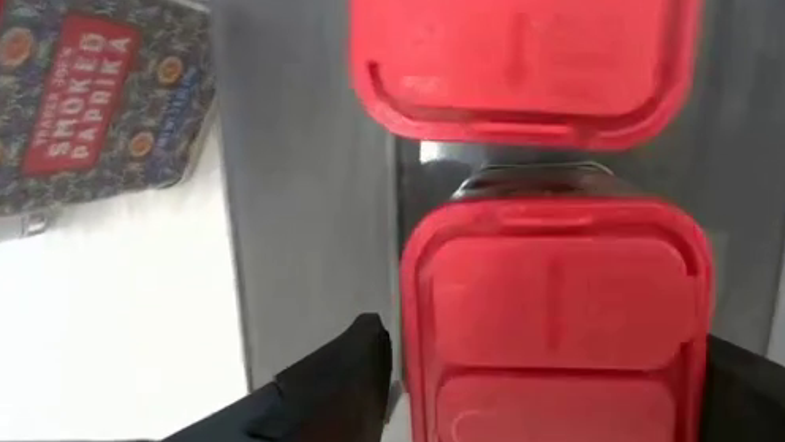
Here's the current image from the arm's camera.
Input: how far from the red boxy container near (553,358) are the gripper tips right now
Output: 1.3 inches
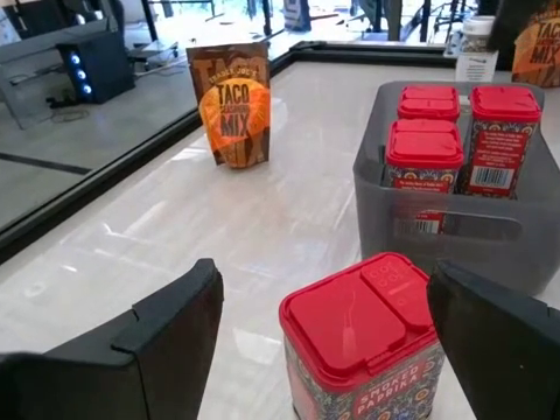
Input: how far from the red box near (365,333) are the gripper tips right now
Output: 1.6 inches
